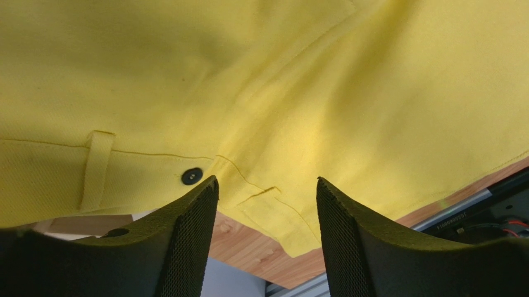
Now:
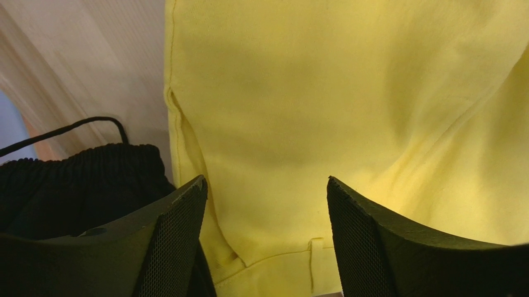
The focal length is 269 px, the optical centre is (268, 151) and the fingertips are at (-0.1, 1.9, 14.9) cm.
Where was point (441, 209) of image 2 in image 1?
[278, 141]
